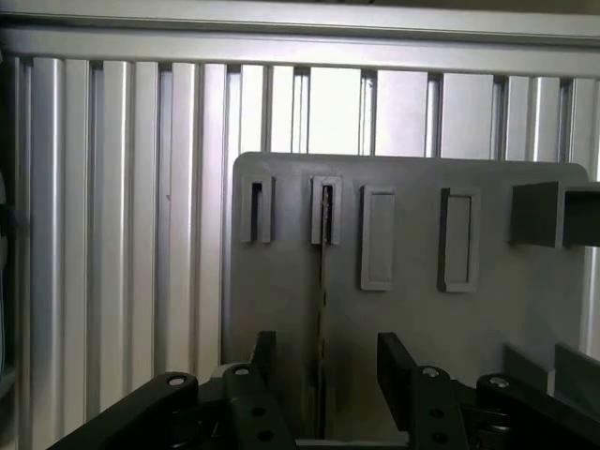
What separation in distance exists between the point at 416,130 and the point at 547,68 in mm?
88

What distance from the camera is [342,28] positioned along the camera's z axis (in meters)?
0.21

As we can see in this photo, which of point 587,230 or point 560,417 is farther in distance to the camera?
point 587,230

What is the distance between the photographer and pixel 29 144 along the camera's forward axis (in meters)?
0.21

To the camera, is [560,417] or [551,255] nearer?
[560,417]

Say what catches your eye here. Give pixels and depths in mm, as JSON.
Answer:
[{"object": "grey fixture plate", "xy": [526, 310], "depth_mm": 215}]

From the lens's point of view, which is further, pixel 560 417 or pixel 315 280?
pixel 315 280

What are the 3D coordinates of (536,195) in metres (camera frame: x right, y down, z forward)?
(0.123, -0.018, 0.190)

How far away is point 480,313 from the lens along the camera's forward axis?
0.21 metres

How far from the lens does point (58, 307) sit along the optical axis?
217mm

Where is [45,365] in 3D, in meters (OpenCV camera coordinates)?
(-0.152, 0.081, 0.218)

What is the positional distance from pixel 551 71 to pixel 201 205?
224 mm

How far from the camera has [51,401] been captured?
0.22 m

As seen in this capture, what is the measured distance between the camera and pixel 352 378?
21.4 centimetres

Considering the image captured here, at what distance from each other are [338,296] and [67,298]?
6.31 inches

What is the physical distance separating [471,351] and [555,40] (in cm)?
19.2

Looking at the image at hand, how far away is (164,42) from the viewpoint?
0.21m

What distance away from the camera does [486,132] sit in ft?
0.72
